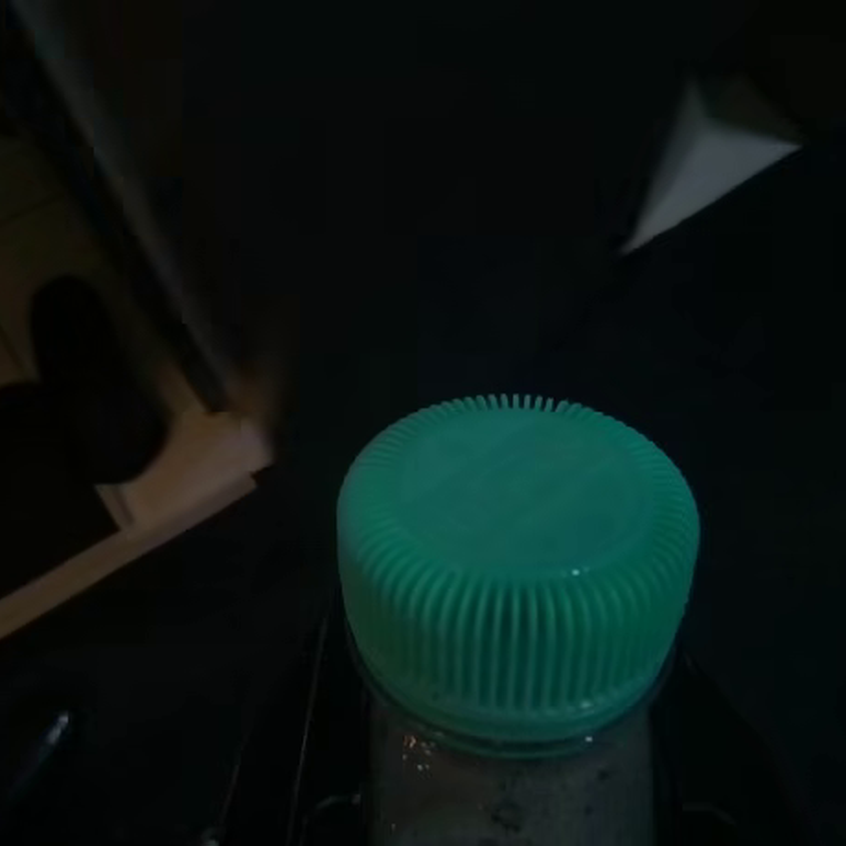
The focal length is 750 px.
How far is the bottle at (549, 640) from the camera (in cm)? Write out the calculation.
Physical size ~ 2.9 cm
Edges: (352, 640), (672, 640)
Size in the image = 672 - 352 = 320 px
Depth = focal length * physical size / size in the image = 750 * 2.9 / 320 = 6.8 cm
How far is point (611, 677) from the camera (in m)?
0.06
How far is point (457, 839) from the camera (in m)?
0.07
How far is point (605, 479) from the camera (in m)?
0.07
